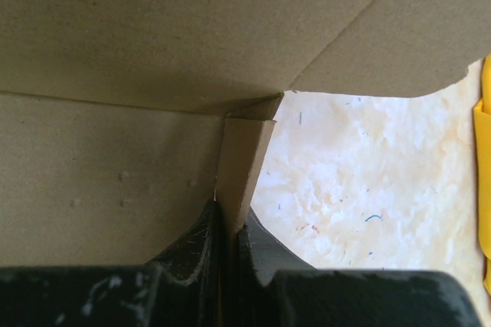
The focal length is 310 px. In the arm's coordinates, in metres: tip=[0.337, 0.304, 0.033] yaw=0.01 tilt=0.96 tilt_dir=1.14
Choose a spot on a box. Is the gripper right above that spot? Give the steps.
Box: at (110, 88)
Where the gripper would land: (214, 201)
Error right in the picture: about -0.056 m
Error up in the picture: about 0.048 m
Picture right, in the arm's axes = (cos(yaw), sin(yaw)) = (cos(0.01), sin(0.01)) = (1.000, 0.010)
Picture up, in the arm's axes = (-sin(yaw), cos(yaw)) = (-0.010, 1.000)
Move = error right * picture right + error up * picture up = -0.056 * (1.000, 0.010) + 0.048 * (-0.010, 1.000) = (-0.056, 0.047) m
Target = tip + move = (0.337, 0.304) + (-0.056, 0.047) = (0.281, 0.351) m
Length of the move = sqrt((-0.056)^2 + 0.047^2) = 0.073 m
Lined up (within 0.02 m)? 0.073 >= 0.02, so no
